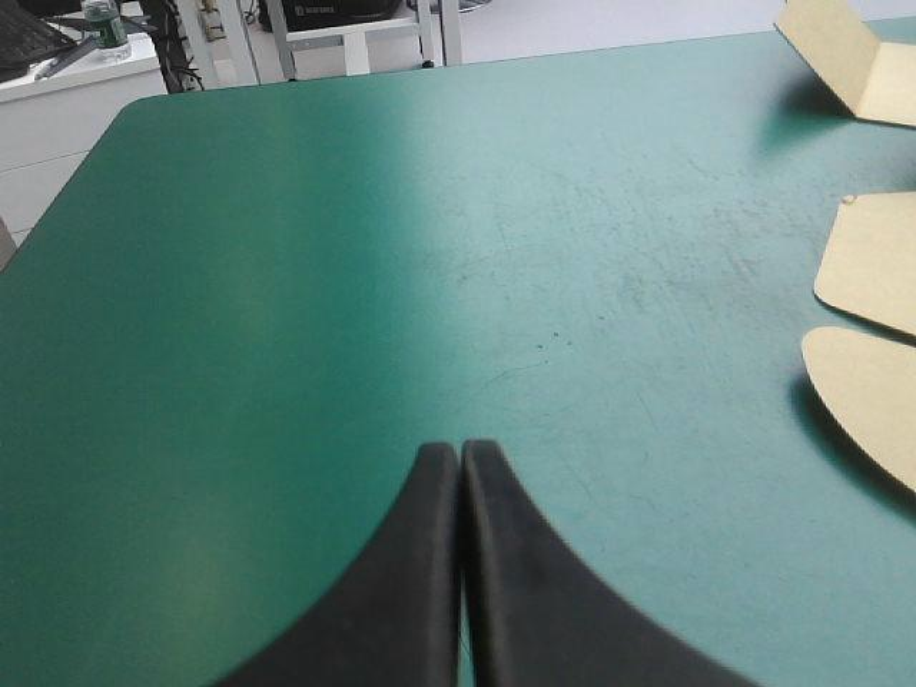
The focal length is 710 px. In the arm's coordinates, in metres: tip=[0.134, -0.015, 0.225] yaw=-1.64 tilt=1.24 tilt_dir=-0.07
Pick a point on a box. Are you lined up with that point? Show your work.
Box: at (879, 401)
Where the gripper would land if lowered straight down: below the picture
Gap right in the picture ≈ 0.201 m
Gap up in the picture ≈ 0.159 m
Picture right, in the arm's axes = (cos(yaw), sin(yaw)) = (cos(-1.64), sin(-1.64)) = (-0.069, -0.998)
Picture up, in the arm's axes = (-sin(yaw), cos(yaw)) = (0.998, -0.069)
Move = gap right × picture right + gap up × picture up = 0.201 × (-0.069, -0.998) + 0.159 × (0.998, -0.069) = (0.145, -0.212) m
Target = tip + move = (0.134, -0.015) + (0.145, -0.212) = (0.279, -0.227) m
Distance to move = √(0.145² + (-0.212)²) = 0.257 m
Lined up (within 0.02 m)? 0.257 ≥ 0.02, so no
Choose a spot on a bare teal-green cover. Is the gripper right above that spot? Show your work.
Bare teal-green cover: at (358, 259)
Where the gripper would land if lowered straight down: below the picture
Gap right in the picture ≈ -0.063 m
Gap up in the picture ≈ 0.311 m
Picture right, in the arm's axes = (cos(yaw), sin(yaw)) = (cos(-1.64), sin(-1.64)) = (-0.069, -0.998)
Picture up, in the arm's axes = (-sin(yaw), cos(yaw)) = (0.998, -0.069)
Move = gap right × picture right + gap up × picture up = -0.063 × (-0.069, -0.998) + 0.311 × (0.998, -0.069) = (0.315, 0.041) m
Target = tip + move = (0.134, -0.015) + (0.315, 0.041) = (0.449, 0.026) m
Distance to move = √(0.315² + 0.041²) = 0.318 m
Lined up (within 0.02 m)? 0.318 ≥ 0.02, so no
